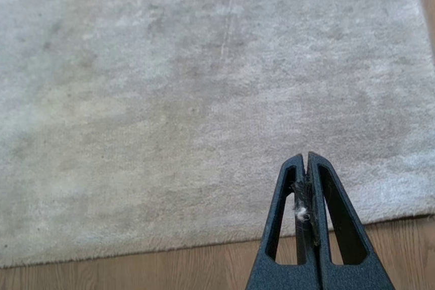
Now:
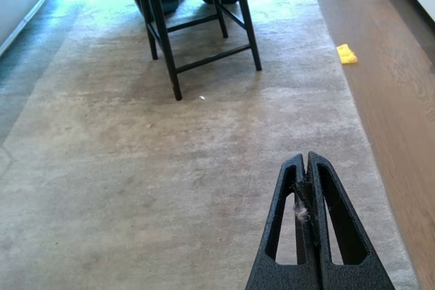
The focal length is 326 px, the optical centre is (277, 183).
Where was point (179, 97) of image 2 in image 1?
out of view
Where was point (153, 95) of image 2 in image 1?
out of view
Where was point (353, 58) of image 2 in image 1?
out of view
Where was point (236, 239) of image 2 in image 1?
[215, 110]
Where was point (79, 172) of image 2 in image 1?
out of view
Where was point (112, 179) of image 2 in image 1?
[30, 27]
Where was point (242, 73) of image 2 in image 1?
out of view
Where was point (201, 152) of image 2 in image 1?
out of view
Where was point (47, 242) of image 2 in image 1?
out of view
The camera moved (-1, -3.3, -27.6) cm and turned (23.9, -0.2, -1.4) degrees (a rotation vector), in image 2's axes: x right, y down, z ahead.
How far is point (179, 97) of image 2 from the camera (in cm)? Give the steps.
In image 1: out of view, so can't triangulate
Depth by eye ≈ 140.6 cm
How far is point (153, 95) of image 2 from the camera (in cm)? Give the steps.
In image 1: out of view, so can't triangulate
Depth by eye ≈ 143.2 cm
